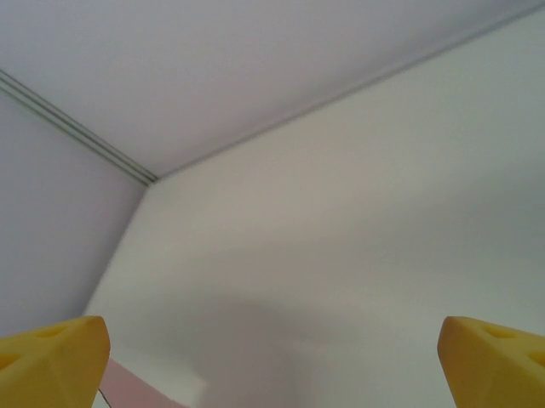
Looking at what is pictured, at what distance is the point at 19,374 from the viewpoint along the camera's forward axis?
0.062m

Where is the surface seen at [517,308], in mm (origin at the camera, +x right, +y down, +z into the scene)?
(176, 76, 239)

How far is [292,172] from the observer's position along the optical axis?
0.528m

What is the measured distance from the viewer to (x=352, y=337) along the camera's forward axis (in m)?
0.313

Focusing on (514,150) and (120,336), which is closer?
(514,150)

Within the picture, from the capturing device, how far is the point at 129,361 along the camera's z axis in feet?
1.804

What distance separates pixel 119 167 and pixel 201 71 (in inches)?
17.87

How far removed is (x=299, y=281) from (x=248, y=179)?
0.265 metres

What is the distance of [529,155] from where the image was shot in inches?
11.50

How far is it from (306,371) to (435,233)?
0.184m

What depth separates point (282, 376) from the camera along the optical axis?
339 mm

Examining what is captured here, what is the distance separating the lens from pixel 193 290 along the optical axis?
53.5 centimetres

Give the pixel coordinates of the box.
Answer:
[136, 393]

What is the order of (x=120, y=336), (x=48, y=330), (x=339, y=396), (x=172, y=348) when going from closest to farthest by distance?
1. (x=48, y=330)
2. (x=339, y=396)
3. (x=172, y=348)
4. (x=120, y=336)

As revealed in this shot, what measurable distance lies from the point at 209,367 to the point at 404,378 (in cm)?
24.9

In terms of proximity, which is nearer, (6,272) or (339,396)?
(339,396)

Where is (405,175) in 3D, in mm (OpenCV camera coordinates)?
(149, -32, 375)

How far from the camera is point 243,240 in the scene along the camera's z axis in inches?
20.43
